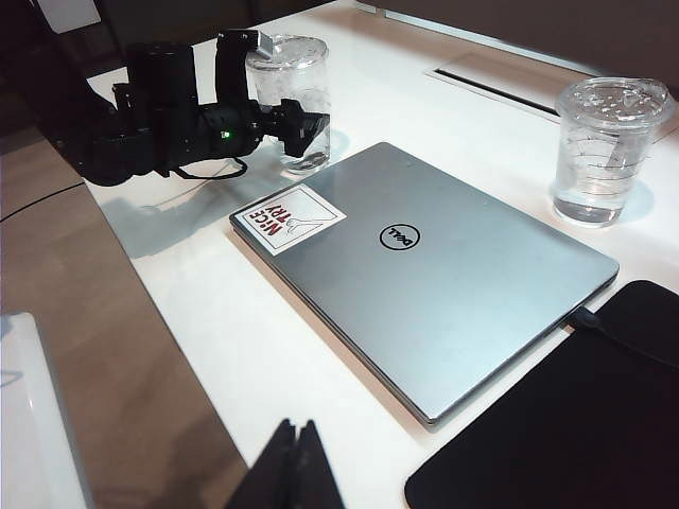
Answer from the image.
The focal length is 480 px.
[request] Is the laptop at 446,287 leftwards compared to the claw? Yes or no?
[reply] no
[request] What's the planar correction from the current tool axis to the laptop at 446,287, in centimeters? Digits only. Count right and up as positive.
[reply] [9.2, -16.7]
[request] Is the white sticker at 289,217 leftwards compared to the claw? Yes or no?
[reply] yes
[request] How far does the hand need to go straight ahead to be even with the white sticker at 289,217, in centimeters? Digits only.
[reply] 40.6
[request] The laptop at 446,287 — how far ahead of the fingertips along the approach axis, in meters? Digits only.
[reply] 0.287
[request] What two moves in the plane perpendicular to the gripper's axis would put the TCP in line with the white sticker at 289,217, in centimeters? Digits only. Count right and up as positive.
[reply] [-6.1, -16.1]
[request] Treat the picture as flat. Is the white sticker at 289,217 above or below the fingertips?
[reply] above
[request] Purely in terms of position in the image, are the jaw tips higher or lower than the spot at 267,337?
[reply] lower
